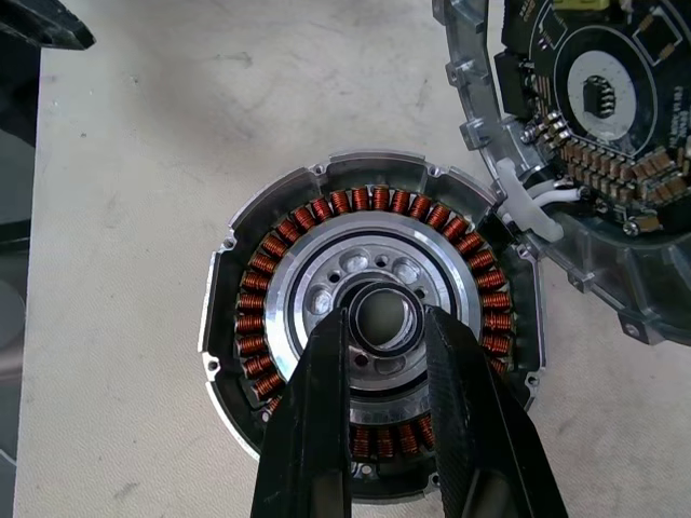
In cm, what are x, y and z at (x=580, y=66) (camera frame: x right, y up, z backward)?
(4.3, 3.5, -7.7)

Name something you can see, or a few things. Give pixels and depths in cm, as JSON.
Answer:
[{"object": "housing", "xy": [378, 200], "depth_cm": 12.0}]

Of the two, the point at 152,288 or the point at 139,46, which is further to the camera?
the point at 139,46

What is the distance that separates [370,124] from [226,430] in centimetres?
11.1

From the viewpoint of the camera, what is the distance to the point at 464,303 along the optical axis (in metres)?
0.11

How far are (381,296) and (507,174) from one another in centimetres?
4.3

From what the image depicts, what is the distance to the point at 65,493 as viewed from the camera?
0.375 feet

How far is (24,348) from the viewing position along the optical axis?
5.07 inches

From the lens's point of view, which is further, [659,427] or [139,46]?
[139,46]

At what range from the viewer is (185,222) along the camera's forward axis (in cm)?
14.3

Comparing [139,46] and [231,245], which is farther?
[139,46]

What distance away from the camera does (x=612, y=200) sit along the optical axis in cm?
8.3

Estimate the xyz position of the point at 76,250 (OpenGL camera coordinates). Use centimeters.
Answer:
(-8.8, 0.2, -14.0)

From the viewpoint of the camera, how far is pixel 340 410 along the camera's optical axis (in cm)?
6.5

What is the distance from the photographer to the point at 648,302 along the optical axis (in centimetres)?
7.9

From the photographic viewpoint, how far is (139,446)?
118 millimetres

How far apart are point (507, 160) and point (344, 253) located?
0.05m

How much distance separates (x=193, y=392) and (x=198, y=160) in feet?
0.26
